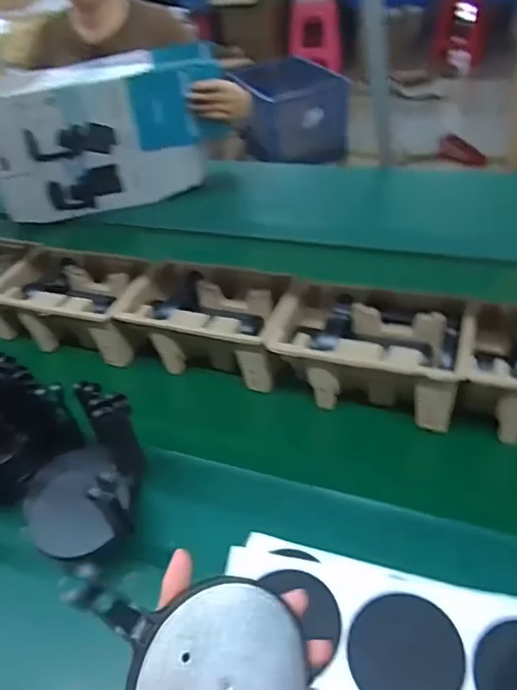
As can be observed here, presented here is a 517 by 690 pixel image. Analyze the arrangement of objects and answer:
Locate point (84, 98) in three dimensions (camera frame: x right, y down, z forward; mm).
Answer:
(-345, -491, 1042)

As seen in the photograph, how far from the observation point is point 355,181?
140.1cm

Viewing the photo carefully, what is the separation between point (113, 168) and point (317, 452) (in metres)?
0.770

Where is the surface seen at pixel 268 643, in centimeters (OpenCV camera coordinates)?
(0.5, 16.0, 28.2)

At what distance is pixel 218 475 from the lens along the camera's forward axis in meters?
0.613

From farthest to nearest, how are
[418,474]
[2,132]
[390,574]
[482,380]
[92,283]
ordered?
[2,132] → [92,283] → [418,474] → [482,380] → [390,574]

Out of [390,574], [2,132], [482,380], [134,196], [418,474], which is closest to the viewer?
[390,574]

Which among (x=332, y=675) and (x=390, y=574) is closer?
(x=332, y=675)

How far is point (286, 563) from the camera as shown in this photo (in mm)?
511

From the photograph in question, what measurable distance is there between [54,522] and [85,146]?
2.720 ft

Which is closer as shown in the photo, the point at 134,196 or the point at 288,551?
the point at 288,551

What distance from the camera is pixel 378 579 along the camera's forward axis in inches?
19.20

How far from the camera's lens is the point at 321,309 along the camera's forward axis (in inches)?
27.70

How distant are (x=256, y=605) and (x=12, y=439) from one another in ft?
1.413

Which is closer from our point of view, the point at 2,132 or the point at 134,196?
the point at 2,132

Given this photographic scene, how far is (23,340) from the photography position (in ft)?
2.851

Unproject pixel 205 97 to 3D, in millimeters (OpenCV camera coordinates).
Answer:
(-109, -504, 1066)

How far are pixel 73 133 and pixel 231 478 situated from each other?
0.822m

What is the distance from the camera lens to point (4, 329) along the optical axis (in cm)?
85.1

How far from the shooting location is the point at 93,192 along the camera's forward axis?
1.140m

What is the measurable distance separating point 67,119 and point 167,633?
41.30 inches

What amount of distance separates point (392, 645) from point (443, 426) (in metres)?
0.271

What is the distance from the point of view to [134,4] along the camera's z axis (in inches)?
54.72
